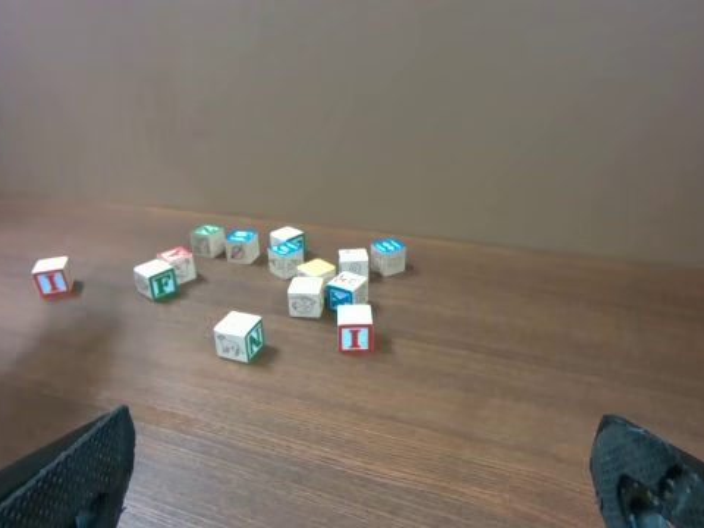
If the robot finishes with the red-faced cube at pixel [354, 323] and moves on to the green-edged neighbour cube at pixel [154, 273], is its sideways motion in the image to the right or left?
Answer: left
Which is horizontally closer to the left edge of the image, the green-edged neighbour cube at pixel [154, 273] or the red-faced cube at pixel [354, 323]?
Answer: the green-edged neighbour cube
